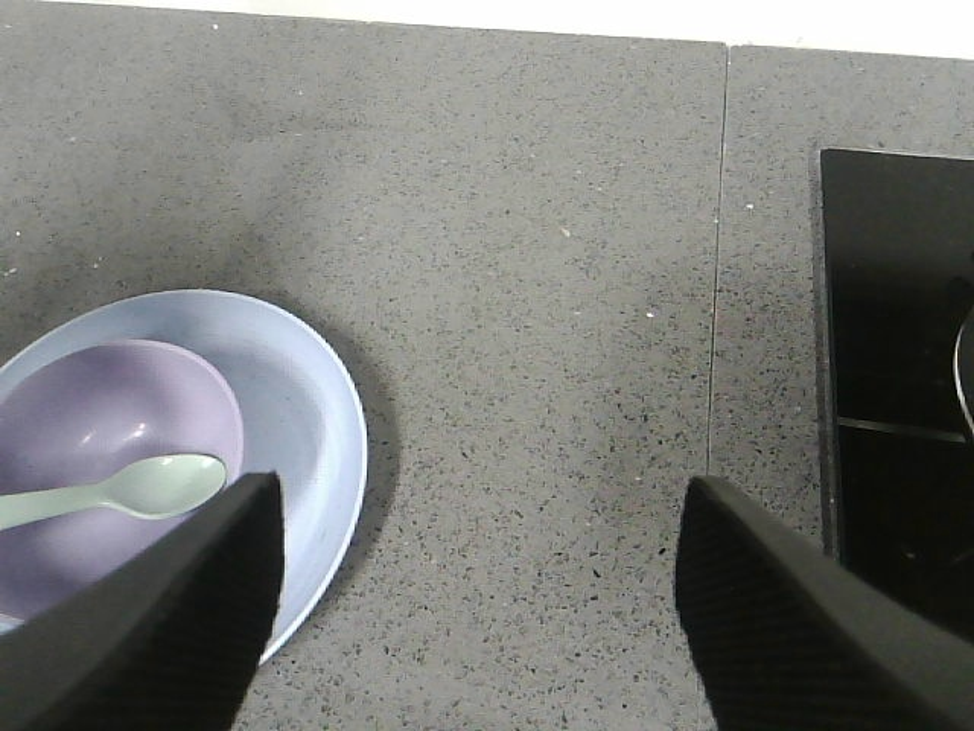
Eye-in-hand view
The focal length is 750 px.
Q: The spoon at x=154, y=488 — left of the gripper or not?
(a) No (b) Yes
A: (b)
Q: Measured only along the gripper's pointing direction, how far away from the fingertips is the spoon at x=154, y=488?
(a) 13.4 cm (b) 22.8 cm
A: (b)
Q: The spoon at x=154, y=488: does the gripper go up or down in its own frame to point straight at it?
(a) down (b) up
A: (a)
